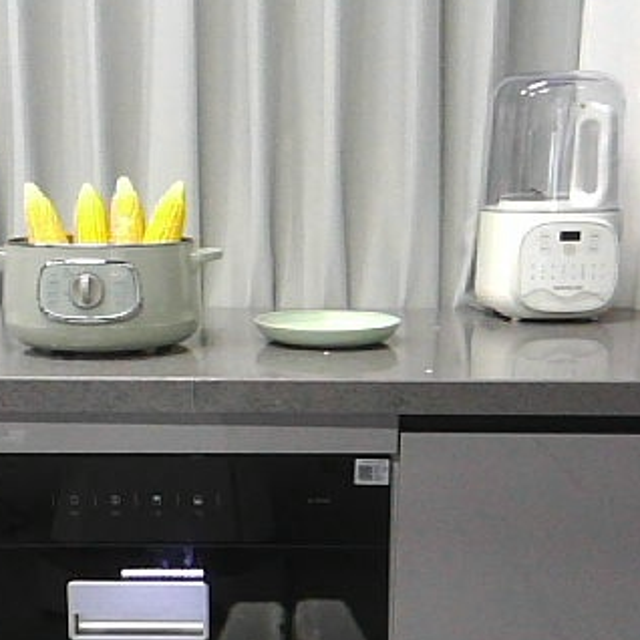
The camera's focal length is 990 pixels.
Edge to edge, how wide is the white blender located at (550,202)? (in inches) 8.2 inches.
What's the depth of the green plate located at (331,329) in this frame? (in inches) 52.6 inches.
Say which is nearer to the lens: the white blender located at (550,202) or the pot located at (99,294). The pot.
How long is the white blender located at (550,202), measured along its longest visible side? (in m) 0.361 meters.
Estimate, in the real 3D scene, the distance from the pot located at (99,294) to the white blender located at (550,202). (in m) 0.710 meters.
